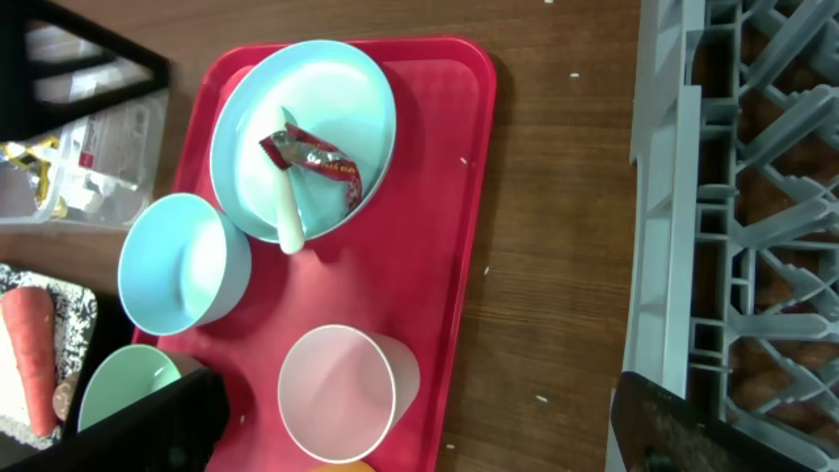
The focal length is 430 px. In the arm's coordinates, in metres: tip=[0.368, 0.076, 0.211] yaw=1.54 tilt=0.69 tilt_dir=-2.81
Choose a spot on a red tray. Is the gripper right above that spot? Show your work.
Red tray: at (374, 277)
Going straight down, the gripper lands at: (505, 347)
Gap right in the image: about -0.101 m
Gap up in the image: about 0.053 m
Image right, in the arm's axes = (cos(yaw), sin(yaw)) = (cos(1.54), sin(1.54)) = (0.031, 1.000)
Image up, in the arm's axes = (-sin(yaw), cos(yaw)) = (-1.000, 0.031)
Move = gap right * image right + gap up * image up = -0.101 * (0.031, 1.000) + 0.053 * (-1.000, 0.031) = (-0.056, -0.099) m
Goal = tip + move = (0.368, 0.076) + (-0.056, -0.099) = (0.312, -0.023) m
Length of the move = sqrt((-0.056)^2 + (-0.099)^2) = 0.114 m
Lined up (within 0.02 m)? 0.114 >= 0.02, so no
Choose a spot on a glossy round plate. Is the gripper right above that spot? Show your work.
Glossy round plate: at (319, 85)
Going straight down, the gripper lands at: (505, 347)
Gap right in the image: about -0.158 m
Gap up in the image: about 0.231 m
Image right, in the arm's axes = (cos(yaw), sin(yaw)) = (cos(1.54), sin(1.54)) = (0.031, 1.000)
Image up, in the arm's axes = (-sin(yaw), cos(yaw)) = (-1.000, 0.031)
Move = gap right * image right + gap up * image up = -0.158 * (0.031, 1.000) + 0.231 * (-1.000, 0.031) = (-0.236, -0.151) m
Goal = tip + move = (0.368, 0.076) + (-0.236, -0.151) = (0.132, -0.075) m
Length of the move = sqrt((-0.236)^2 + (-0.151)^2) = 0.280 m
Lined up (within 0.02 m)? 0.280 >= 0.02, so no
